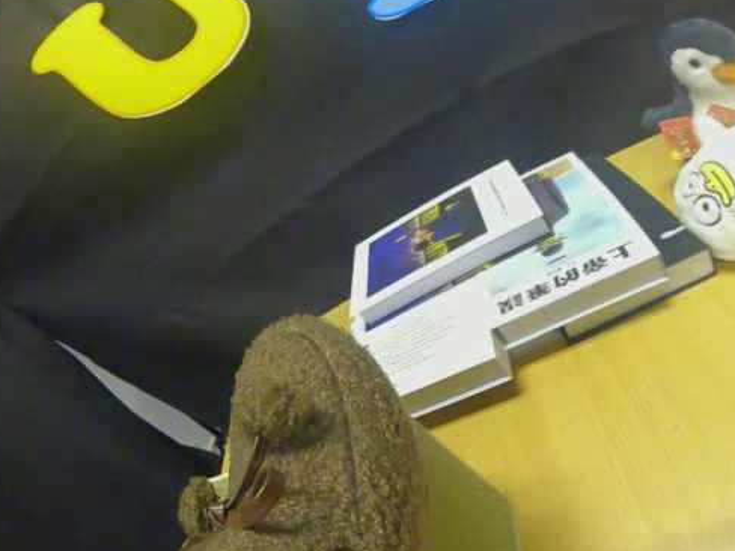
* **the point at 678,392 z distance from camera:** 33.1 centimeters
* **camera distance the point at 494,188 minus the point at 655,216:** 11.9 centimeters
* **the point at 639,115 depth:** 68.4 centimeters
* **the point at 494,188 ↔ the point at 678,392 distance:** 33.6 centimeters
